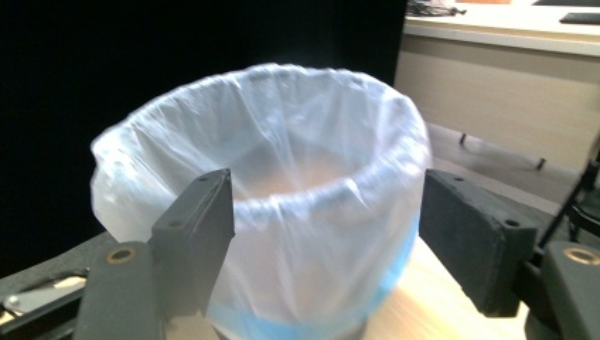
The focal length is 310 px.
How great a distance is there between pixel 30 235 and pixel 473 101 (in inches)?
64.98

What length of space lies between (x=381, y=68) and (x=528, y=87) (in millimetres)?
595

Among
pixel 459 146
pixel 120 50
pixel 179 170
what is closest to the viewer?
pixel 179 170

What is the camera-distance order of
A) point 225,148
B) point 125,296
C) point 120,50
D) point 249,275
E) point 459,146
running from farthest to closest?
1. point 459,146
2. point 120,50
3. point 225,148
4. point 249,275
5. point 125,296

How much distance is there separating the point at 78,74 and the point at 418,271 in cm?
71.5

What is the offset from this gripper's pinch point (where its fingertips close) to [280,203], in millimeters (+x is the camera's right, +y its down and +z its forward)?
(-18, 11, 47)

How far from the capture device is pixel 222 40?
77.0 centimetres

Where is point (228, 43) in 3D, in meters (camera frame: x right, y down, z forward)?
(-0.181, -0.322, 0.782)

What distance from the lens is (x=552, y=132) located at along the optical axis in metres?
1.221

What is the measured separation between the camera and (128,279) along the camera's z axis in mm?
58

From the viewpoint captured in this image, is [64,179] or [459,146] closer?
[64,179]

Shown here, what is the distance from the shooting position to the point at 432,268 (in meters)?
0.428

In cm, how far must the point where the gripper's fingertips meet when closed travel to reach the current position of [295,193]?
27.6

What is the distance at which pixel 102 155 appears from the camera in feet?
0.725

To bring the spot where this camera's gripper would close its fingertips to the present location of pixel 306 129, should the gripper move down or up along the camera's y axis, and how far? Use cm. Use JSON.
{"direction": "up", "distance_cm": 5.3}

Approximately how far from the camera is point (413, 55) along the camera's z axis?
5.037ft

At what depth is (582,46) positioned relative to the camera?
1.041 m

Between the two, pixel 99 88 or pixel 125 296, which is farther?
pixel 99 88

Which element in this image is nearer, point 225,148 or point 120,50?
point 225,148

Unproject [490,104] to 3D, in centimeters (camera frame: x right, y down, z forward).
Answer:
(85.0, -29.2, 136.1)

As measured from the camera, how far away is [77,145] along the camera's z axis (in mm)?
661

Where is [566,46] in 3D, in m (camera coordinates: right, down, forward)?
(0.937, -0.433, 1.072)

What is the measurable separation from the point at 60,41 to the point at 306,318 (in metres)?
0.678

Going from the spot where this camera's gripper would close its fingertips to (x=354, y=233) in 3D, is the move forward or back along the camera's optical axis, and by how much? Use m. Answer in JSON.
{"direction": "forward", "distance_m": 0.059}

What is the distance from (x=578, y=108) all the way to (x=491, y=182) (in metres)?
0.569

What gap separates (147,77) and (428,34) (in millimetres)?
1275

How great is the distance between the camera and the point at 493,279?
7.3cm
